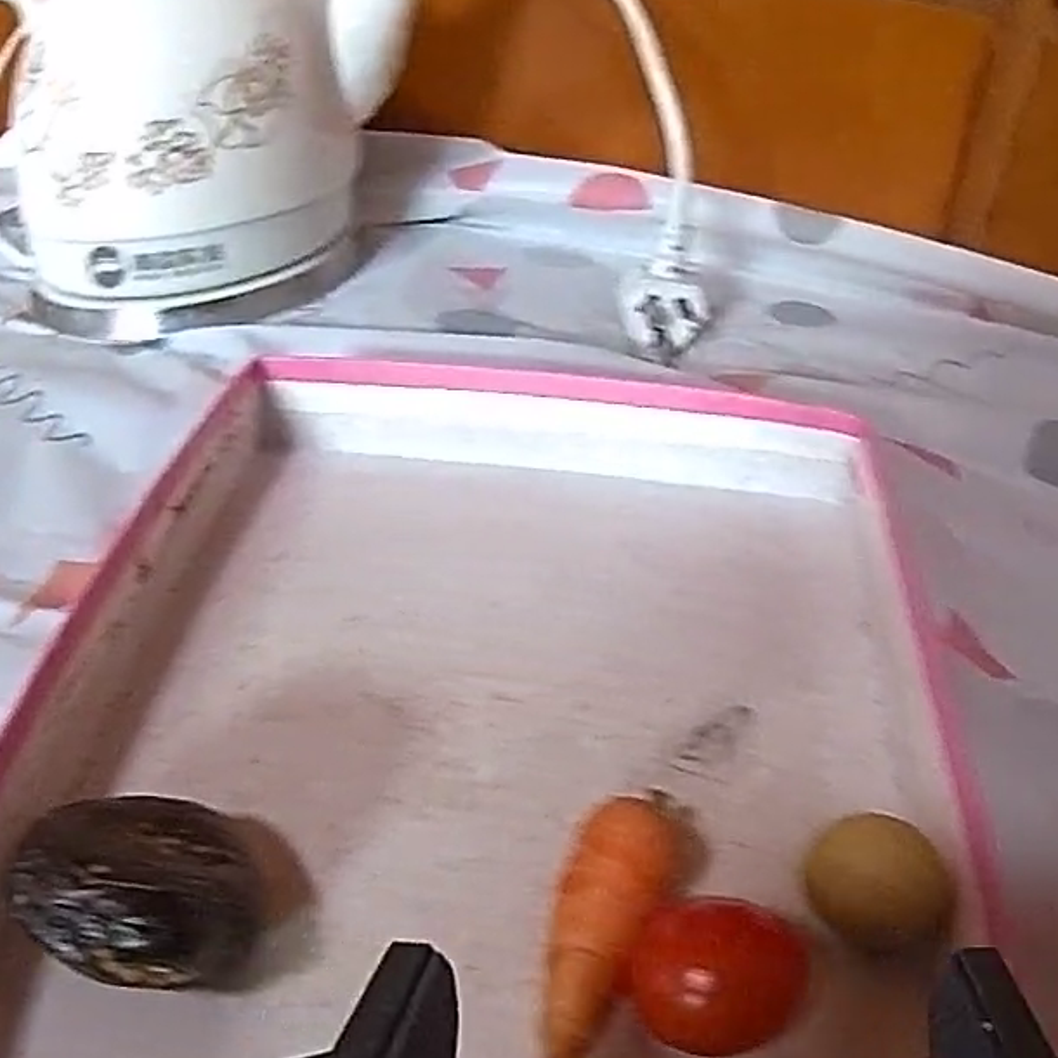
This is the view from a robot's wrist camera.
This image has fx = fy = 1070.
If the photo were flipped upside down, which of the red tomato near (711,965) or the white teapot would end up nearer the top edge?
a) the red tomato
b) the white teapot
Answer:
a)
Moving the carrot only sideways to close the gap with the dark round fruit near (124,887), does it go left or right?
a) right
b) left
Answer:
b)
To crop this photo so the white teapot stays in but the red tomato near (711,965) is cut off, which side should I trim from, right or left?
a) right
b) left
Answer:
a)
Copying the photo's arrangement of the carrot and the white teapot onto a shelf, which side would the white teapot occupy, right or left?
a) left
b) right
Answer:
a)
Sweeping a ruler's edge bottom-to-top across the picture, which object does it meet first, the red tomato near (711,965) or the white teapot?
a) the red tomato
b) the white teapot
Answer:
a)
